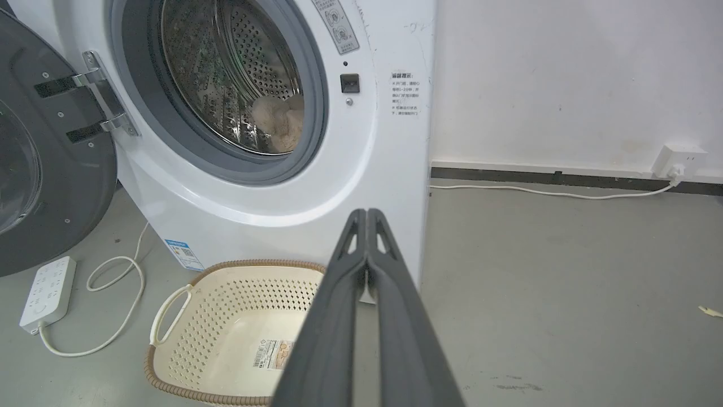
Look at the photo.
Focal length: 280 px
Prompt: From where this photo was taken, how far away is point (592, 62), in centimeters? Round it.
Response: About 65 centimeters.

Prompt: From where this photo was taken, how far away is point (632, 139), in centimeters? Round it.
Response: About 73 centimeters.

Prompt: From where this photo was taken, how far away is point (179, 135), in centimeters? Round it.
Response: About 47 centimeters.

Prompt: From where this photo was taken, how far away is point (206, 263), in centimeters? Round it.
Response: About 67 centimeters.

